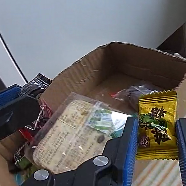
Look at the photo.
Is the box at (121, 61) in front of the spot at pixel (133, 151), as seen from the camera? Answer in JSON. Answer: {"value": false}
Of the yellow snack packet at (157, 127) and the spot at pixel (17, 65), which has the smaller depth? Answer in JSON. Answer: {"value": "yellow snack packet at (157, 127)"}
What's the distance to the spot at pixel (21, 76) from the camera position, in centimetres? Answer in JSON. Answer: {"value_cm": 36.4}
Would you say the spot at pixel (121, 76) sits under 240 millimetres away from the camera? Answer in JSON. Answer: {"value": false}
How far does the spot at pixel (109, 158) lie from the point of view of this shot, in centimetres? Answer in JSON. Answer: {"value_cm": 8.5}
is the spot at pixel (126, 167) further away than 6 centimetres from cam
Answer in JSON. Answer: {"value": true}
